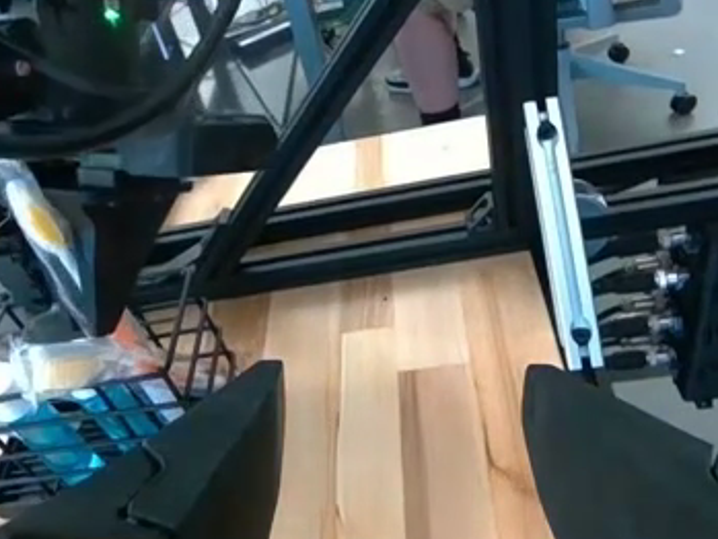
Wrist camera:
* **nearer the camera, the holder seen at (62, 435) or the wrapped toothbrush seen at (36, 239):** The wrapped toothbrush
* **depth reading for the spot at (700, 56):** 86 inches
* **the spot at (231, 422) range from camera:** 3 inches
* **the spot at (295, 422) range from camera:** 15 inches
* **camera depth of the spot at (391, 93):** 84 inches
